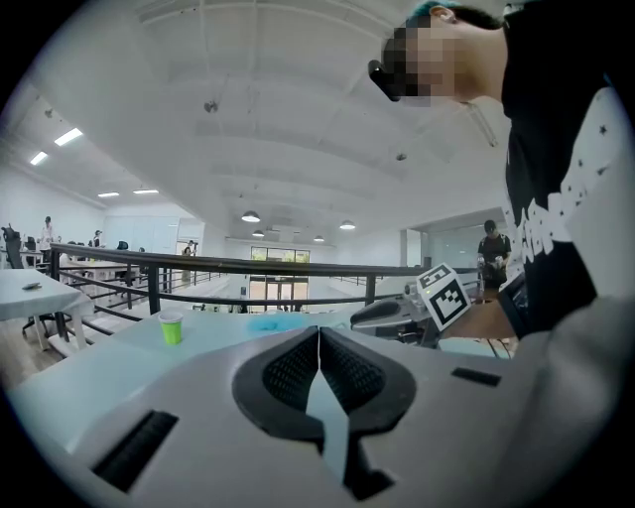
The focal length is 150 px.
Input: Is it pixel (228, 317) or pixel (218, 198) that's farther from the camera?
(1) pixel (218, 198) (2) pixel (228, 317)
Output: (1)
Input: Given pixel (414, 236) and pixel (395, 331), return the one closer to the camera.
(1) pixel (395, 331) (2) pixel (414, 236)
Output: (1)
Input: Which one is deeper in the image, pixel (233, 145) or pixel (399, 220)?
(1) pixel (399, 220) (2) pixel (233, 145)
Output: (1)
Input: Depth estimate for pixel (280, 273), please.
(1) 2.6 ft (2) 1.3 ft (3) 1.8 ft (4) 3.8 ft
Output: (1)
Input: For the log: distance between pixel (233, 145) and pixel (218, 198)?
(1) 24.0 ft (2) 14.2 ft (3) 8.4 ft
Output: (3)
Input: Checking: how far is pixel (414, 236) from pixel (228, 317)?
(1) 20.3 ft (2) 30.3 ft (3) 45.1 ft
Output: (1)
